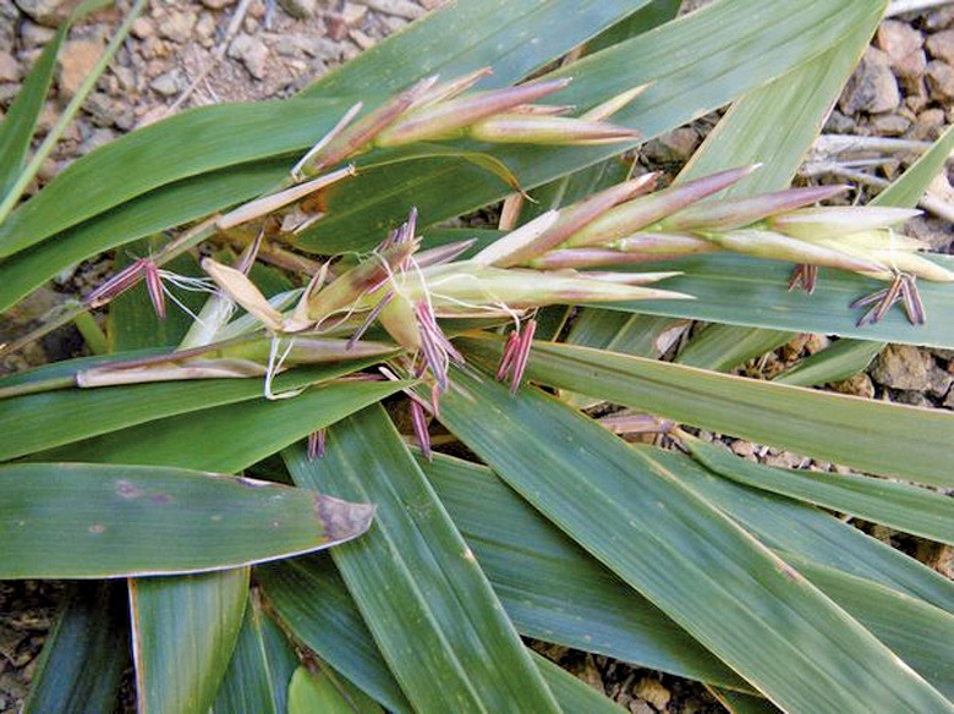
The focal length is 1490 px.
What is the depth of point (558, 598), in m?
0.209
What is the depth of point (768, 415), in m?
0.208
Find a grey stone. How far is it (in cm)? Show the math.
Position in the image: (871, 86)
Edges: (855, 113), (886, 53)
Span in the image = sqrt((886 - 855)**2 + (113 - 53)**2) = 68 px
Physical span ~ 1.2 cm
Distance = focal length * physical span / span in the image = 1490 * 1.2 / 68 = 26.3 cm
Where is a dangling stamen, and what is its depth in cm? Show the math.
Position in the image: (436, 345)
Edges: (421, 301), (447, 388)
Span in the image = sqrt((447 - 421)**2 + (388 - 301)**2) = 91 px
Physical span ~ 1.1 cm
Distance = focal length * physical span / span in the image = 1490 * 1.1 / 91 = 18.0 cm
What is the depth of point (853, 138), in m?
0.253
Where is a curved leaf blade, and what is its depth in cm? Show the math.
Position in the image: (225, 429)
Edges: (34, 459), (401, 385)
Span in the image = sqrt((401 - 34)**2 + (459 - 385)**2) = 374 px
Physical span ~ 4.9 cm
Distance = focal length * physical span / span in the image = 1490 * 4.9 / 374 = 19.5 cm
